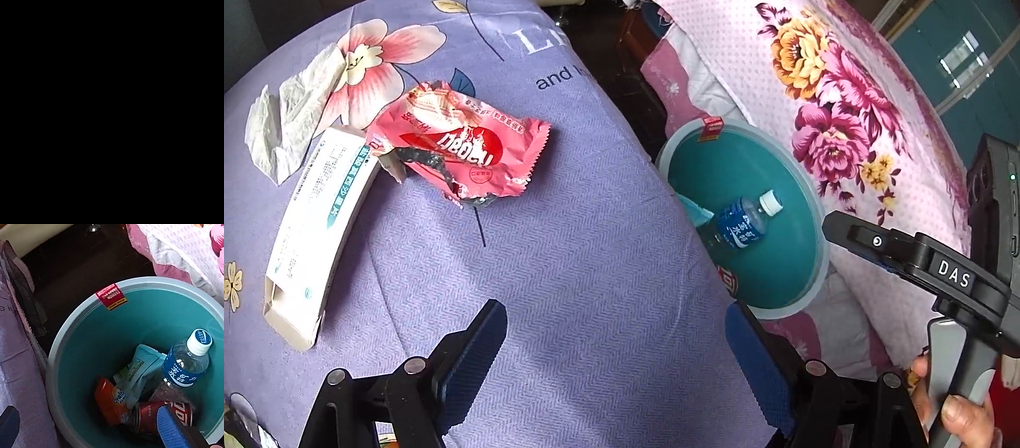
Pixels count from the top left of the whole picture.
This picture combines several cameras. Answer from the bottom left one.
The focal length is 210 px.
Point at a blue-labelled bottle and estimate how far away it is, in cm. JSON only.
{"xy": [186, 366], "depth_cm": 26.7}
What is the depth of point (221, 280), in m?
0.252
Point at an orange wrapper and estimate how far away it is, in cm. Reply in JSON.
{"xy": [109, 403], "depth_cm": 32.1}
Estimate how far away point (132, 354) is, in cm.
39.0
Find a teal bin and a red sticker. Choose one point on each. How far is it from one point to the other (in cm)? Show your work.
Teal bin: pixel (222, 325), depth ~ 20.3 cm
Red sticker: pixel (111, 296), depth ~ 27.7 cm
Difference across the image ~ 13.0 cm
Depth difference = 27.7 - 20.3 = 7.4 cm
Straight-line distance = sqrt(difference across the image**2 + depth difference**2) = sqrt(13.0**2 + 7.4**2) = 15.0 cm
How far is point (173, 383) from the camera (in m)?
0.299
